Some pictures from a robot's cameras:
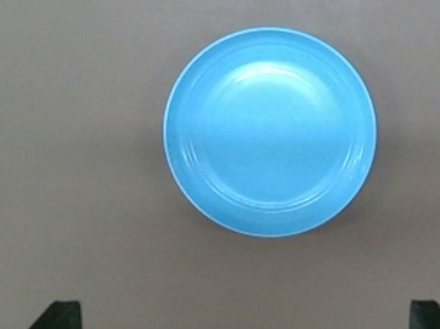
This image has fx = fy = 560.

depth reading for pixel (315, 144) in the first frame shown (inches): 20.7
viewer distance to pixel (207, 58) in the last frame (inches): 20.1
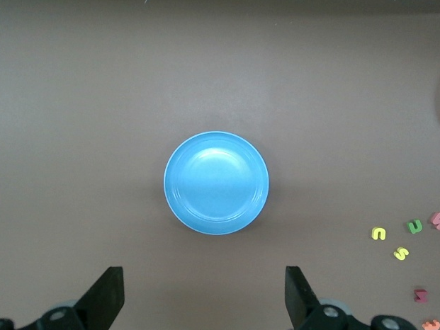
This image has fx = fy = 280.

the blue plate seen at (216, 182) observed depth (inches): 21.0
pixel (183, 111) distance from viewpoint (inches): 20.8
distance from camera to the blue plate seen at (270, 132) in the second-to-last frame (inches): 20.9
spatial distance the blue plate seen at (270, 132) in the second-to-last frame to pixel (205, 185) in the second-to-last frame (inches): 3.1
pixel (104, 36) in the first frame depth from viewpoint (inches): 21.2
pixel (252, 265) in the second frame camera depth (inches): 21.7
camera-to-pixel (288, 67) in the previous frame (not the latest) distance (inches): 20.3
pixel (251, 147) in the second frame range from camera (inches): 20.0
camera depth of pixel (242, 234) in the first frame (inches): 22.2
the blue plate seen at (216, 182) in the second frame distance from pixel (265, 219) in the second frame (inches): 4.9
